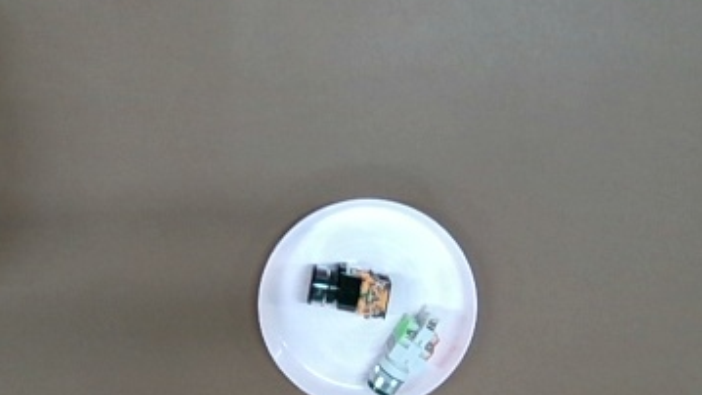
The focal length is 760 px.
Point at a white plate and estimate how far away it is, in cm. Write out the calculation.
Position in the image: (327, 347)
Endpoints: (259, 305), (476, 305)
Span in pixels = 476 - 259 = 217 px
Actual span ~ 18.4 cm
Distance = focal length * actual span / span in pixels = 760 * 18.4 / 217 = 64.4 cm
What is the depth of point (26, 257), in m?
0.660
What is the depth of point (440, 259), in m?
0.641
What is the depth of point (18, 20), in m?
0.632
